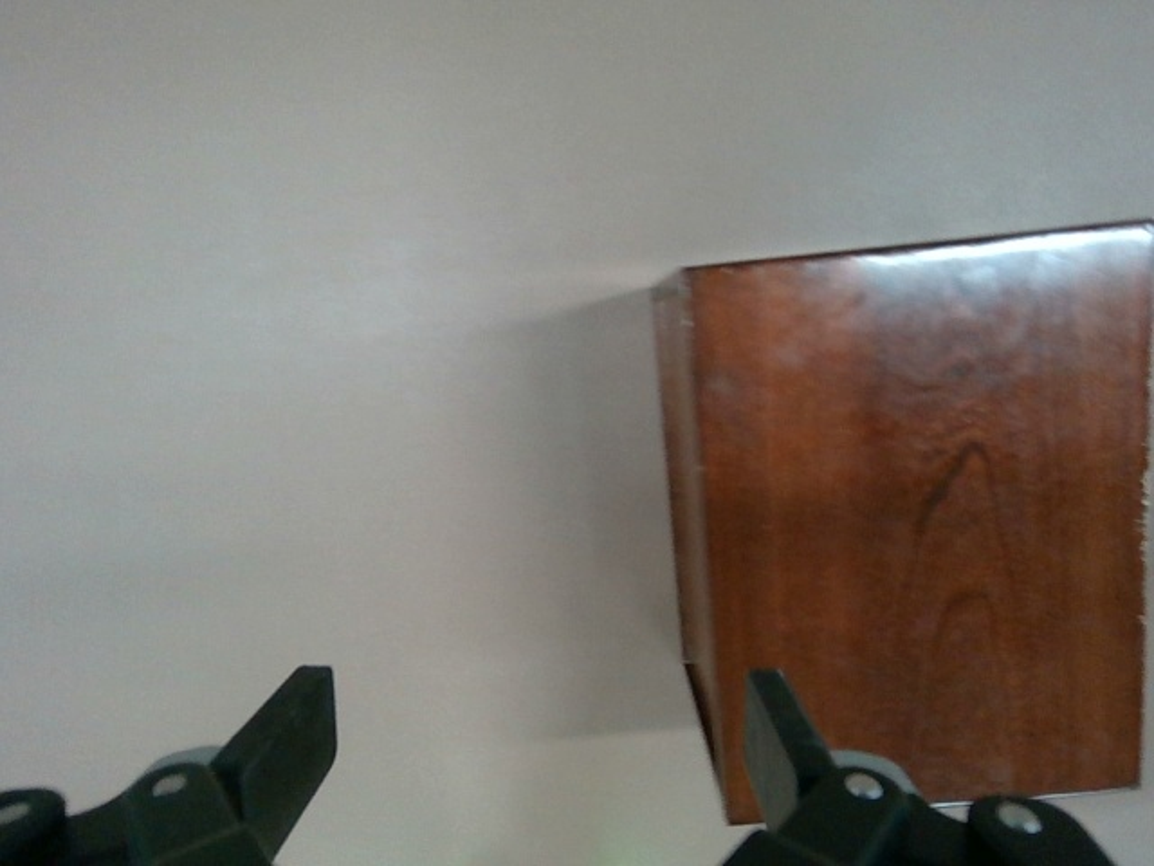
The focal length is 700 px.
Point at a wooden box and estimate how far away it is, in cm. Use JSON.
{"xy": [907, 428], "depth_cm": 39.6}
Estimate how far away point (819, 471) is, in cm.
40.1
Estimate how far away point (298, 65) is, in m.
0.571
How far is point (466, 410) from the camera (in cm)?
61.3
